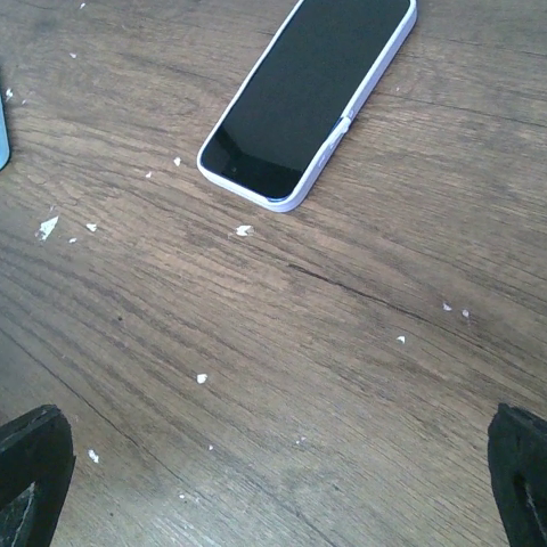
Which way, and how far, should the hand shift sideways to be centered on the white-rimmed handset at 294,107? right by 0.8 cm
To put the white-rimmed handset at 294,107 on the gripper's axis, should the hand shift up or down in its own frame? up
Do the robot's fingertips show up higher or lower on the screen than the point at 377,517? higher
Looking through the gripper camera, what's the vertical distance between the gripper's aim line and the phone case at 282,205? up by 0.2 cm
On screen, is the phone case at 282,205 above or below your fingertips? above
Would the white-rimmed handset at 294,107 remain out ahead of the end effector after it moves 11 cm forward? yes
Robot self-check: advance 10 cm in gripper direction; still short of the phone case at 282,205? yes
